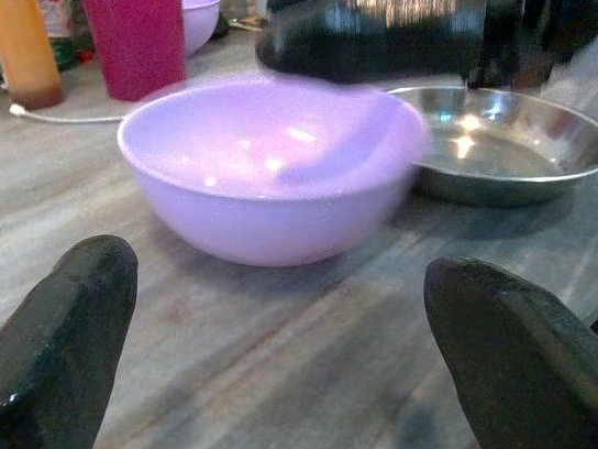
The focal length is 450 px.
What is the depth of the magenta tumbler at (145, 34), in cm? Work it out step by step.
True span ≈ 8.3 cm
Edges: (94, 38), (183, 32)
Span in pixels = √((183 − 94)² + (38 − 32)²) = 89 px
Distance from the camera = focal length × true span ÷ span in pixels = 450 × 8.3 ÷ 89 = 42.0 cm
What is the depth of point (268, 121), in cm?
28.1
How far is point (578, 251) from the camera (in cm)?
22.2
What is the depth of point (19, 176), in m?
0.314
